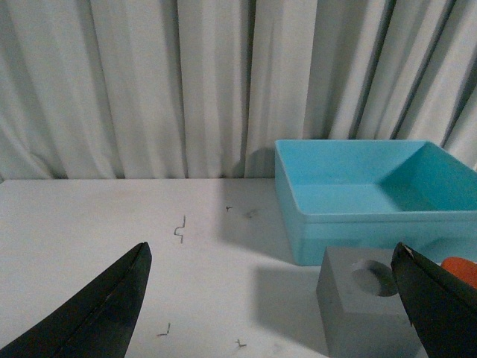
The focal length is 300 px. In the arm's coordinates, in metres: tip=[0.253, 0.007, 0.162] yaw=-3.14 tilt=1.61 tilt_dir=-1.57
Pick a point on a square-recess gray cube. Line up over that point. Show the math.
Square-recess gray cube: pixel (367, 324)
Where the gripper would land: below the picture
Gap right in the picture: about 0.123 m
Gap up in the picture: about 0.111 m
Picture right, in the arm's axes = (cos(yaw), sin(yaw)) = (cos(-3.14), sin(-3.14)) = (-1.000, -0.002)
Picture up, in the arm's axes = (-sin(yaw), cos(yaw)) = (0.002, -1.000)
Move = gap right * picture right + gap up * picture up = 0.123 * (-1.000, -0.002) + 0.111 * (0.002, -1.000) = (-0.123, -0.111) m
New position = tip + move = (0.253, 0.007) + (-0.123, -0.111) = (0.130, -0.104) m
Length of the move = sqrt((-0.123)^2 + (-0.111)^2) = 0.166 m
Lined up before moving (within 0.02 m)? 0.166 >= 0.02, so no
